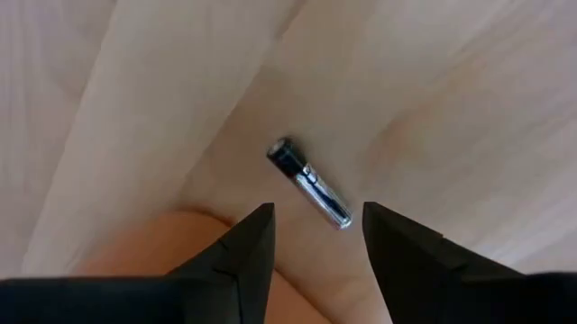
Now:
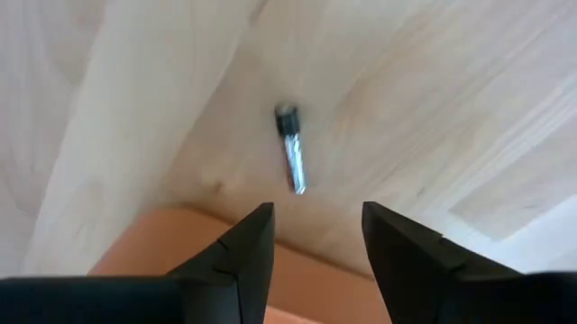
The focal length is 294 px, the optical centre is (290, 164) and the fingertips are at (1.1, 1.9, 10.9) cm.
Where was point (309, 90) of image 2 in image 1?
[339, 121]
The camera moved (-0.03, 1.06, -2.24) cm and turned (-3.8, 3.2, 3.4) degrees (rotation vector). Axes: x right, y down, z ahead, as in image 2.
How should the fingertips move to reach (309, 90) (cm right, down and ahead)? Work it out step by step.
In image 1: (339, 121)
Lens distortion: small, but the shift is too small to rely on once the turn is undone
Depth by eye: about 12.1 cm
Right of the camera = (x - centre x) * depth / focal length = (309 - 290) * 12.1 / 294 = 0.8 cm
Down from the camera = (y - centre y) * depth / focal length = (90 - 164) * 12.1 / 294 = -3.0 cm
From the fingertips = (right, down, depth) - fingertips = (0.8, -3.0, 12.1) - (1.1, 1.9, 10.9) = (-0.3, -4.9, 1.2) cm
Between the fingers? no
